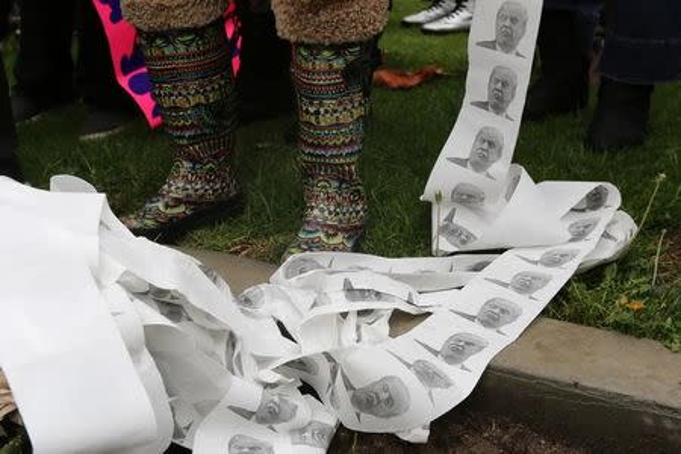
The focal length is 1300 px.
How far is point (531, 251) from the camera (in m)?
1.805
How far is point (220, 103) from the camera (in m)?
1.924
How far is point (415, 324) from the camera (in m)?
1.700
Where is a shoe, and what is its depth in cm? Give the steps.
Position in the image: (191, 130)
Opposite edges: (183, 233), (194, 27)
Size in pixels = sqrt((194 - 183)**2 + (233 - 27)**2) = 206 px
Actual size ~ 30.6 cm
Distance from the camera = focal length * actual size / size in pixels = 1300 * 30.6 / 206 = 193.1 cm
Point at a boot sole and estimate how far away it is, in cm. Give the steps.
Position in the image: (194, 221)
Opposite edges: (135, 235), (244, 203)
Size in pixels = sqrt((244 - 135)**2 + (235 - 203)**2) = 114 px
Actual size ~ 17.4 cm
Distance from the camera = focal length * actual size / size in pixels = 1300 * 17.4 / 114 = 198.4 cm
